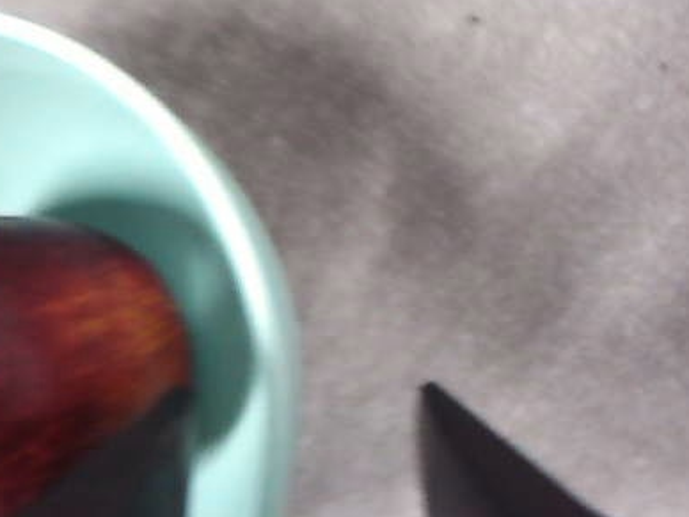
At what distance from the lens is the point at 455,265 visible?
0.153 m

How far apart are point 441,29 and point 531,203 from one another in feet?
0.122

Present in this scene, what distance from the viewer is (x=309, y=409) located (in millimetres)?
160

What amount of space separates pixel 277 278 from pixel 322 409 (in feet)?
0.159

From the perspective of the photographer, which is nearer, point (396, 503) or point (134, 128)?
point (134, 128)

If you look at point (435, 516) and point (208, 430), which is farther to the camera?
point (208, 430)

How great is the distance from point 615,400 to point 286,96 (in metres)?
0.084

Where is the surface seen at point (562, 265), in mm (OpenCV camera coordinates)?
(39, 1, 148)

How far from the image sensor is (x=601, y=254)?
5.78 inches

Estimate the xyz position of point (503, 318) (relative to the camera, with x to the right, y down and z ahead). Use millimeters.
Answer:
(29, 11, 151)

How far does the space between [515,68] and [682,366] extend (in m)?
0.061

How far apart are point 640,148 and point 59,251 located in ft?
0.336

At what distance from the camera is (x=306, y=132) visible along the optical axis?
0.158 meters

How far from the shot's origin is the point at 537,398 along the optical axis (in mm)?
150

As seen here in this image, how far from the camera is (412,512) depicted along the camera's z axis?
156 millimetres

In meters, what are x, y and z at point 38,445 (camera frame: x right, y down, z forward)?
(-0.043, 0.026, 0.113)

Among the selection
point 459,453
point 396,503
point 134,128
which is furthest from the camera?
point 396,503

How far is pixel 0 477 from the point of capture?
11.0 centimetres

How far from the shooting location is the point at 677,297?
0.474 ft

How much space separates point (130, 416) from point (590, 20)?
0.346 feet

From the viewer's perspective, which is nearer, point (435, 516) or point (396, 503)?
point (435, 516)

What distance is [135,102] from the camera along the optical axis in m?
0.106

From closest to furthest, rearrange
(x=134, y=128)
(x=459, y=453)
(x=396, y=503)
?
(x=459, y=453) → (x=134, y=128) → (x=396, y=503)
